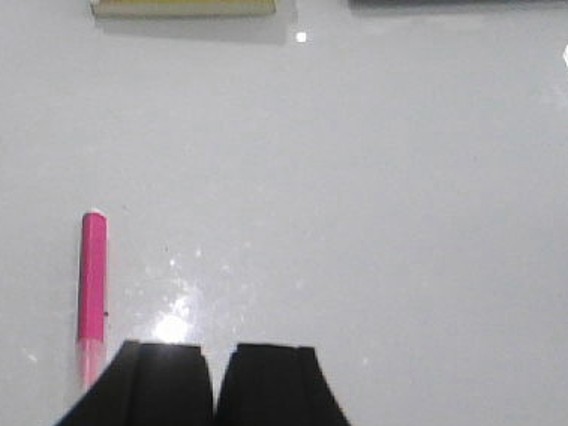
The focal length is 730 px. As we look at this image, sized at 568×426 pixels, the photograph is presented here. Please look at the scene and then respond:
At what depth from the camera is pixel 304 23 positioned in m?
0.615

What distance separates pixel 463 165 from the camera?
51.3cm

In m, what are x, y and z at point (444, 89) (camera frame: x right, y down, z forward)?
(0.118, -0.092, 0.563)

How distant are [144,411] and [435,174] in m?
0.432

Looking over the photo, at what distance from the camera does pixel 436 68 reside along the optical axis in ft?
1.901

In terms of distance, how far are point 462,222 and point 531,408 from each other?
0.127m

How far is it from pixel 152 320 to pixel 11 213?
0.129m

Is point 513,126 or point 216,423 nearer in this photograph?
point 216,423

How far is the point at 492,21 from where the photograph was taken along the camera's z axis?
2.025 ft

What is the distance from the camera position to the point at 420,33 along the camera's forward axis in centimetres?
60.7

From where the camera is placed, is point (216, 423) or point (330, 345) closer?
point (216, 423)

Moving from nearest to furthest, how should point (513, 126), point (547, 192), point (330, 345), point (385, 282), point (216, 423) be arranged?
point (216, 423) < point (330, 345) < point (385, 282) < point (547, 192) < point (513, 126)

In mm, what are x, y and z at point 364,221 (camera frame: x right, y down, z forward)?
(52, 5, 478)

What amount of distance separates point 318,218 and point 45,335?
0.185 metres

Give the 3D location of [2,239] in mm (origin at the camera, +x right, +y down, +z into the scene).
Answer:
(-180, 17, 458)

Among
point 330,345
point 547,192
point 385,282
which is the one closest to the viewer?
point 330,345

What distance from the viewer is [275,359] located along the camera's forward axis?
0.111 meters

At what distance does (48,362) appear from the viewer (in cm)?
40.2

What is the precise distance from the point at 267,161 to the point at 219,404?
0.412m

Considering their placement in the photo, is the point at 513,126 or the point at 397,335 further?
the point at 513,126

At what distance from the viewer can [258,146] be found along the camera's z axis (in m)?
0.519

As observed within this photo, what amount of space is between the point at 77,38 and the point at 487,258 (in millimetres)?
364

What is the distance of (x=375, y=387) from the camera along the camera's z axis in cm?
40.2
